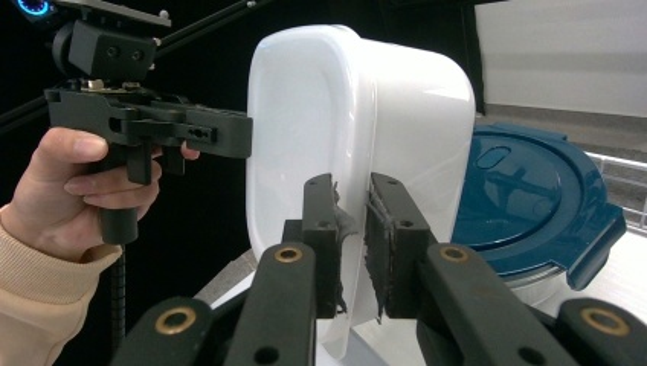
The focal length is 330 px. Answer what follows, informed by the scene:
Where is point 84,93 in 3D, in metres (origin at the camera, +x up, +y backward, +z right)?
(0.052, -0.193, -0.140)

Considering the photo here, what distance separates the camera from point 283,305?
0.06 metres

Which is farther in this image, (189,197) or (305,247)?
(189,197)

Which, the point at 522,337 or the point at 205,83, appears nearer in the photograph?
the point at 522,337

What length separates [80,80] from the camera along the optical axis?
21.0 centimetres

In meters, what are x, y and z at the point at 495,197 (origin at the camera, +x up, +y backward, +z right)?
(-0.009, -0.205, 0.107)

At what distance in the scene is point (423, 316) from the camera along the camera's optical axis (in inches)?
2.94

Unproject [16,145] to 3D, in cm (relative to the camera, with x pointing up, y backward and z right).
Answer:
(9.3, -82.5, -76.8)

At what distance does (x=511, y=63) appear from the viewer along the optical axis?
163.1 cm

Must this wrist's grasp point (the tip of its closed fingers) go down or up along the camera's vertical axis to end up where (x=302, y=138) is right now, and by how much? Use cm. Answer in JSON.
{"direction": "up", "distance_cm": 2.8}

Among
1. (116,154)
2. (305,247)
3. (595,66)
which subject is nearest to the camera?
(305,247)

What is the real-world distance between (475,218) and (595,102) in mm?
1711

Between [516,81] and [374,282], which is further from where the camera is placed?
[516,81]

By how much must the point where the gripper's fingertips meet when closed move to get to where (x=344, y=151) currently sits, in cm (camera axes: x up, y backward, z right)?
(1.7, -0.2, -0.2)

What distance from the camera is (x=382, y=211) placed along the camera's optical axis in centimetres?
9.0

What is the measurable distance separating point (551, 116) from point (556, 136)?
1716 millimetres

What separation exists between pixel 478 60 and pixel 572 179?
1.80 meters

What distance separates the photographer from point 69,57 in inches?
7.97

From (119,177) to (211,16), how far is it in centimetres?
98.1

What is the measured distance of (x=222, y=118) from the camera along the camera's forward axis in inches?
7.30

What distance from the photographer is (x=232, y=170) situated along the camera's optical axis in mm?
1231

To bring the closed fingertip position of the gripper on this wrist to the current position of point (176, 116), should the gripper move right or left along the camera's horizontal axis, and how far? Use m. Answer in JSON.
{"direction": "left", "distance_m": 0.094}

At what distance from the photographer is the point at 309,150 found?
157 mm

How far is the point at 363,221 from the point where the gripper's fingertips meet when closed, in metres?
0.01

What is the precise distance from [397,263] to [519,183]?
0.17 metres

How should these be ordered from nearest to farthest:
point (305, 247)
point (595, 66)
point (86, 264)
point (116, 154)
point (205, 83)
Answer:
point (305, 247)
point (116, 154)
point (86, 264)
point (205, 83)
point (595, 66)

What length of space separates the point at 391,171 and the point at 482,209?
10.0 cm
